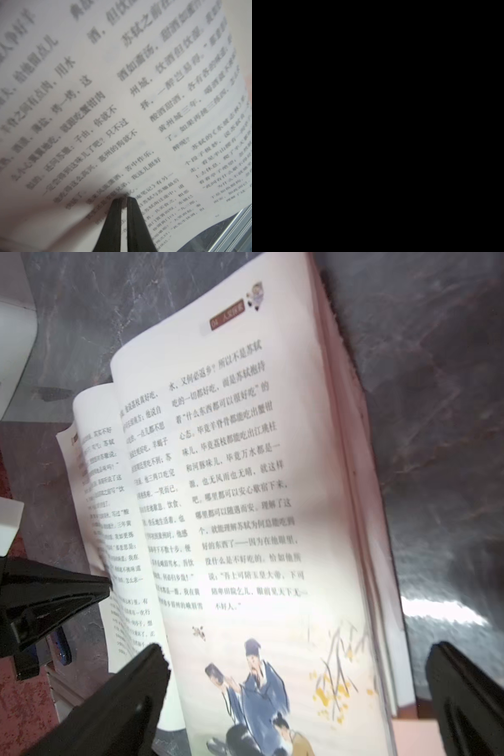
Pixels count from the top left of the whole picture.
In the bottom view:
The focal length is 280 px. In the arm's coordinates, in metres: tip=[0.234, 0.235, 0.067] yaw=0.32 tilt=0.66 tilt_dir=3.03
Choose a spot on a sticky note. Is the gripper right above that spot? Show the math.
Sticky note: pixel (414, 736)
Where the gripper would land: (356, 594)
Gap right in the image ≈ 0.030 m
Gap up in the image ≈ -0.061 m
Image right, in the arm's axes = (cos(yaw), sin(yaw)) = (cos(0.32), sin(0.32)) = (0.949, 0.315)
Image up, in the arm's axes = (-sin(yaw), cos(yaw)) = (-0.315, 0.949)
Move = gap right × image right + gap up × image up = 0.030 × (0.949, 0.315) + (-0.061) × (-0.315, 0.949) = (0.048, -0.048) m
Goal = tip + move = (0.234, 0.235) + (0.048, -0.048) = (0.282, 0.187) m
Length of the move = √(0.048² + (-0.048)²) = 0.068 m
Lined up (within 0.02 m)? 0.068 ≥ 0.02, so no
